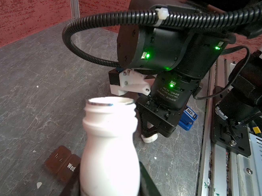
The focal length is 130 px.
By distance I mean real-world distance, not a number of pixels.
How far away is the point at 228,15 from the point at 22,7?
688mm

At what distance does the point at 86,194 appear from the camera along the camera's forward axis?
6.5 cm

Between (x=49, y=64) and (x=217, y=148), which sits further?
(x=49, y=64)

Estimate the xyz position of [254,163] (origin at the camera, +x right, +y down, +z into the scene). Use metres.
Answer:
(0.240, 0.122, 0.316)

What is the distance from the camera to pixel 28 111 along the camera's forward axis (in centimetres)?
29.0

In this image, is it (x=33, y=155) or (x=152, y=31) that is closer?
(x=152, y=31)

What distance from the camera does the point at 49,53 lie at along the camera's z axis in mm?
456

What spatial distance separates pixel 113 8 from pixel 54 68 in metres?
0.44

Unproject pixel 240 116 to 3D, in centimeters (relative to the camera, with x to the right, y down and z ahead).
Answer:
(23.6, 3.7, 34.4)

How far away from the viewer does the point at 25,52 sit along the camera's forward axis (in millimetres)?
437

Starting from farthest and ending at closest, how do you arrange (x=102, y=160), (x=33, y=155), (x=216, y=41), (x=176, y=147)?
(x=176, y=147) → (x=33, y=155) → (x=216, y=41) → (x=102, y=160)

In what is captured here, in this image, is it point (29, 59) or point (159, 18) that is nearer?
point (159, 18)

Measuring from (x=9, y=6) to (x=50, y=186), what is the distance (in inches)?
23.85

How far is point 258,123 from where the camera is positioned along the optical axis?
400mm

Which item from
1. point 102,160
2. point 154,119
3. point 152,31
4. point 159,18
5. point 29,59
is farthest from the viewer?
point 29,59

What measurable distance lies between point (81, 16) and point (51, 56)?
425 millimetres

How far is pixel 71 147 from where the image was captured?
261 millimetres

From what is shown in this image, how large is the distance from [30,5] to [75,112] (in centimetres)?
52.8

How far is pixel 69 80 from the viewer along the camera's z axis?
38.4 cm

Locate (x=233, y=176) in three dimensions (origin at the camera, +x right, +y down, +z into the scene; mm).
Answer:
(187, 137, 293)

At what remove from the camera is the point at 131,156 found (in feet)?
0.23

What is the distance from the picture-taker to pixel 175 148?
1.007ft

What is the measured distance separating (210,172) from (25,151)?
0.36 meters
